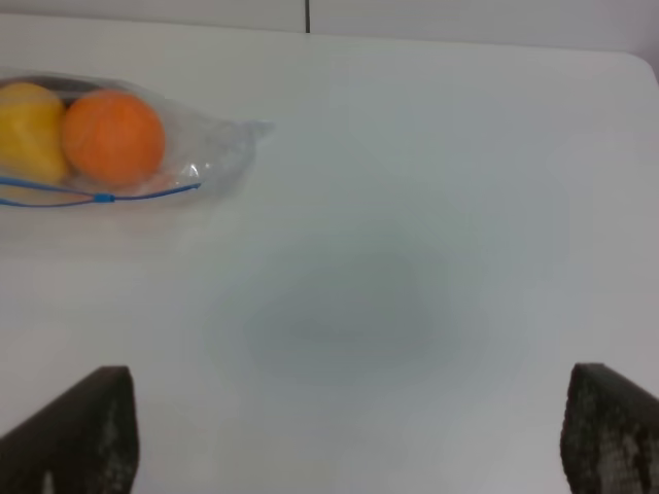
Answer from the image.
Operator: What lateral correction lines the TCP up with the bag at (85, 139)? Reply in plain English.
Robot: Probably 0.190 m left.
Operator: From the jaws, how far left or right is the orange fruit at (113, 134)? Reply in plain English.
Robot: Maybe 0.168 m left.
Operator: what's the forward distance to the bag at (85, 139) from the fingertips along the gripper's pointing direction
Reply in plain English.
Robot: Around 0.383 m forward.
